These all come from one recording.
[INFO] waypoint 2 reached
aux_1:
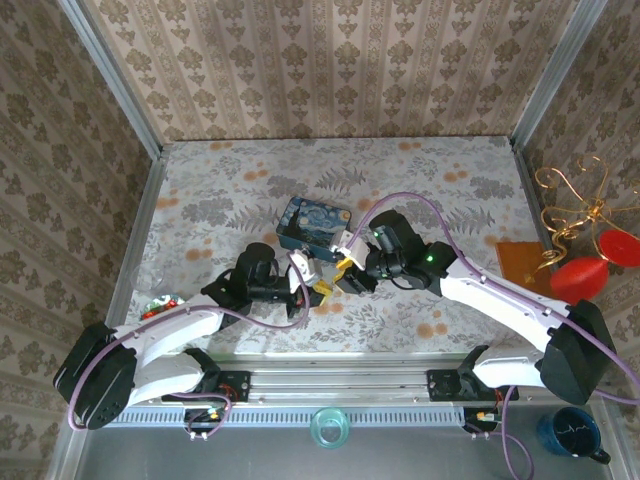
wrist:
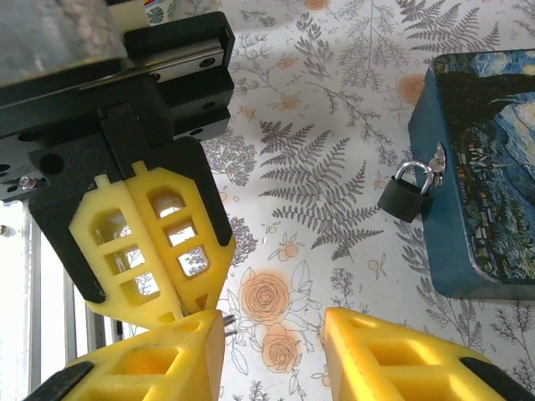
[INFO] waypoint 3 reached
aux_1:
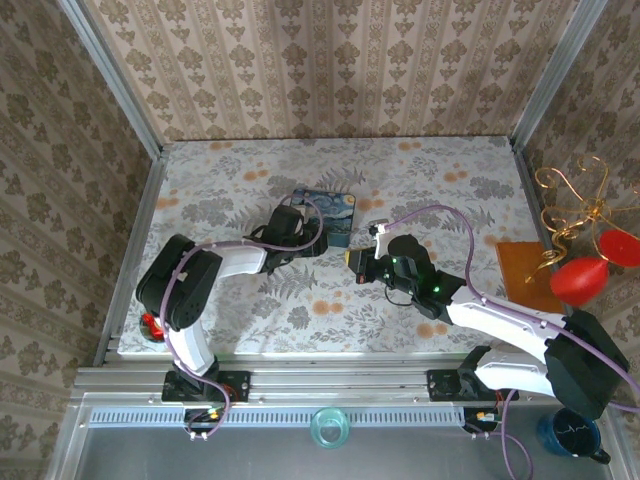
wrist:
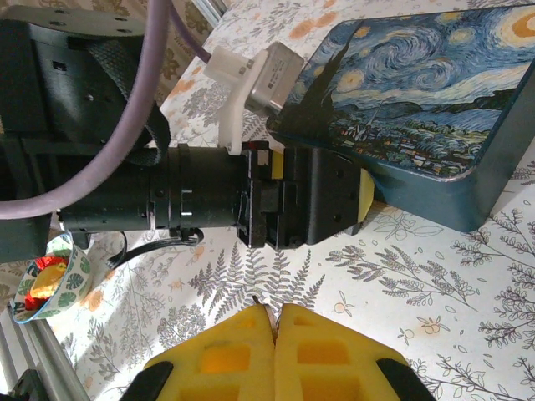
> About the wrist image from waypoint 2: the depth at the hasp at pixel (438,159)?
Estimated at 22.8 cm.
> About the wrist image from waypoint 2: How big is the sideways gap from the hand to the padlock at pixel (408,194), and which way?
10.8 cm to the right.
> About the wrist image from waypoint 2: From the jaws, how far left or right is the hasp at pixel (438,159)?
Roughly 11.8 cm to the right.
